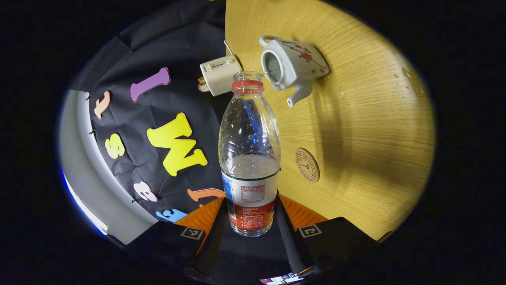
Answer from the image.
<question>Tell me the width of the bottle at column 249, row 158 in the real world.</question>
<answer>5.3 cm.</answer>
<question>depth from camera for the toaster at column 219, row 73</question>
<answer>38.2 cm.</answer>
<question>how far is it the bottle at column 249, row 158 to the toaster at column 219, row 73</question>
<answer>43.7 cm.</answer>
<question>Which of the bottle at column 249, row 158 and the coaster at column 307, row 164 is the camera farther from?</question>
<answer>The coaster.</answer>
